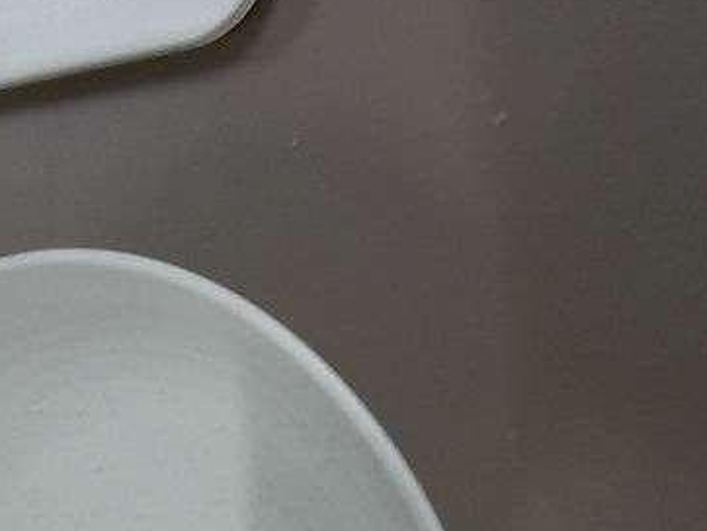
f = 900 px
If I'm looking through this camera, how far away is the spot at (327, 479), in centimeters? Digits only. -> 18
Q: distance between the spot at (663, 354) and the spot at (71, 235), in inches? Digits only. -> 10
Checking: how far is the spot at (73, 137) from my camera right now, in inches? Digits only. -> 15
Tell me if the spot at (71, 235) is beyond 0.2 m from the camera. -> Yes.
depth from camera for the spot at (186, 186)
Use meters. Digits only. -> 0.35
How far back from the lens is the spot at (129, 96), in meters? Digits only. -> 0.38
